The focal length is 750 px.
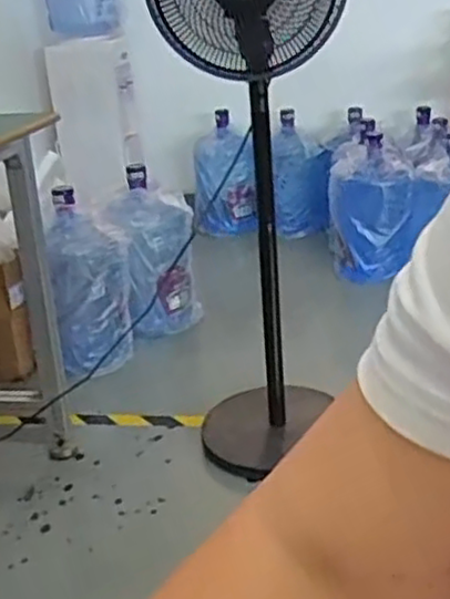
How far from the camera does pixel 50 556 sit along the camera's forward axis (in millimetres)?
1413

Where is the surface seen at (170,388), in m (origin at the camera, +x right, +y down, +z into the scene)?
(-0.167, 0.272, 2.362)

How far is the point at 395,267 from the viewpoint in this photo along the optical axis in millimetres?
2375

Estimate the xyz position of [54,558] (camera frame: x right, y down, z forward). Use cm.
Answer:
(-30.5, 46.6, 140.9)

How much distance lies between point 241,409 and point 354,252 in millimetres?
894

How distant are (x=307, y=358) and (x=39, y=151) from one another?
0.992 metres

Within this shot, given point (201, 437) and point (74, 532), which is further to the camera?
point (201, 437)

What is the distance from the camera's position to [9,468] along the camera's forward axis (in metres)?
1.729

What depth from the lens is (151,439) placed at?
171.0cm

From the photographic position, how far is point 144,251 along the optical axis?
2093 millimetres

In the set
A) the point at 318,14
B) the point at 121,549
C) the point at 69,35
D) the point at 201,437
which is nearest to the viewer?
the point at 318,14

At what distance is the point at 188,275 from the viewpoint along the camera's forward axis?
2232 millimetres

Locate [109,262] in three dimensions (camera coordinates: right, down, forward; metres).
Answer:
(-0.294, -0.095, 1.946)

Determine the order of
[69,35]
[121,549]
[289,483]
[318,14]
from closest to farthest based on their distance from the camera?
[289,483] < [318,14] < [121,549] < [69,35]

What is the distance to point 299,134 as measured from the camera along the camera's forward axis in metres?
2.844

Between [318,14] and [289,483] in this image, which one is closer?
[289,483]

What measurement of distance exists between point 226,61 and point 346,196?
1.073 m

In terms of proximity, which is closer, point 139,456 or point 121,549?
point 121,549

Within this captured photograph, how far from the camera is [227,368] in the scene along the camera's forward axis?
245.3cm

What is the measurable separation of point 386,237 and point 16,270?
3.653 ft

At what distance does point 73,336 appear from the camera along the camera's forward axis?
1.940m

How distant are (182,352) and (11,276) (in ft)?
1.937

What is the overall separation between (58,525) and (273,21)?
3.331ft
